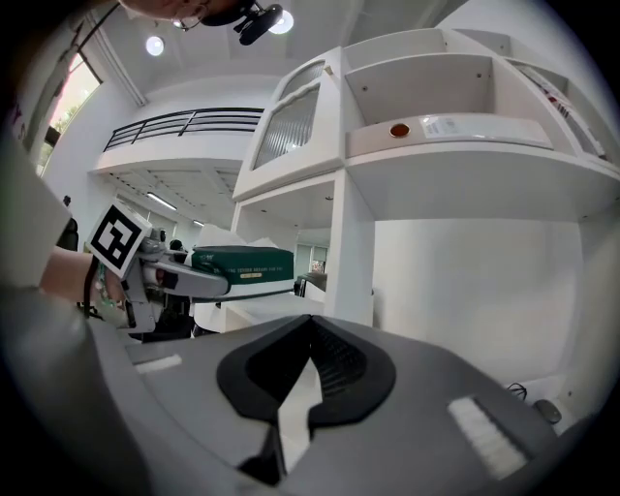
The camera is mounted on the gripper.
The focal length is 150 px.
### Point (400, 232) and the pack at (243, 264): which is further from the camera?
Point (400, 232).

